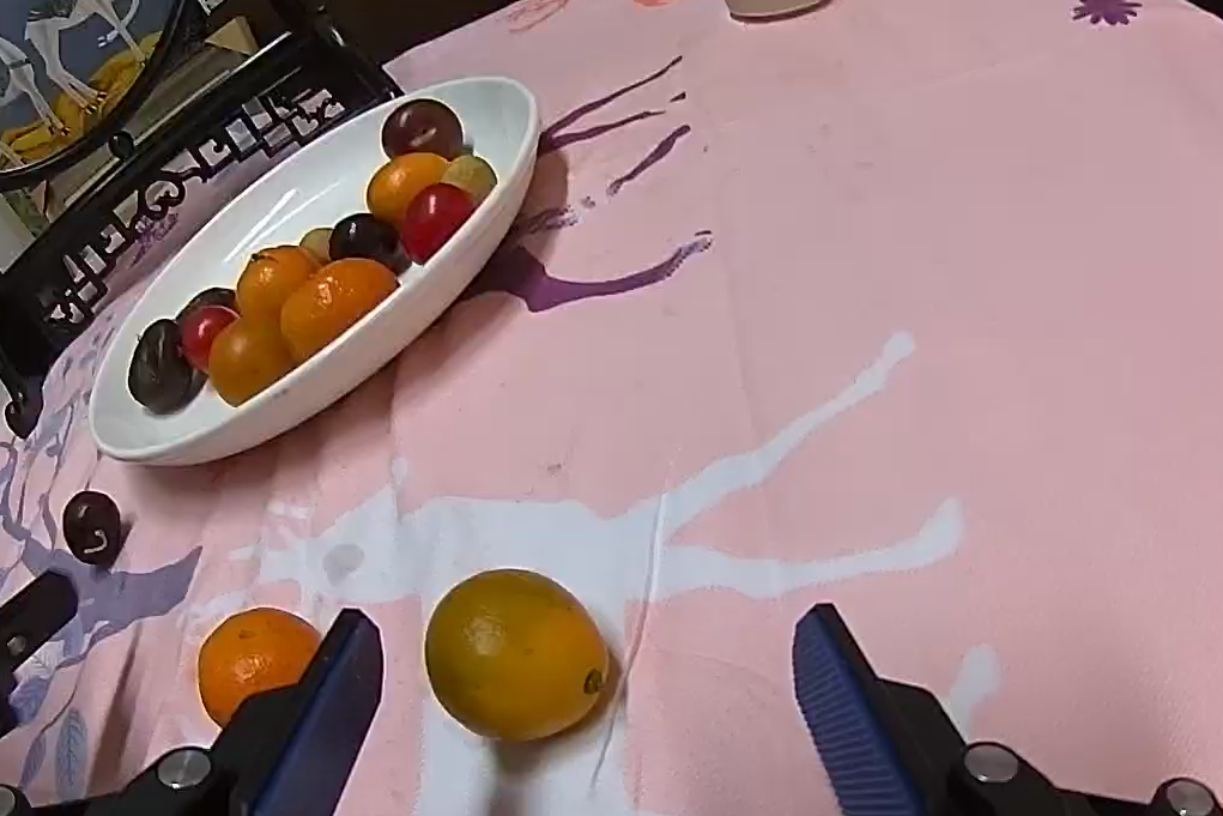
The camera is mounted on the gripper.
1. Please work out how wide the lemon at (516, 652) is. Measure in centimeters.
3.6
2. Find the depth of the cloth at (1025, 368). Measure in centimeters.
15.5
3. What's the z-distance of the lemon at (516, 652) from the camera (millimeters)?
137
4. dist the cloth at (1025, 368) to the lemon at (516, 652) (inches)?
5.2
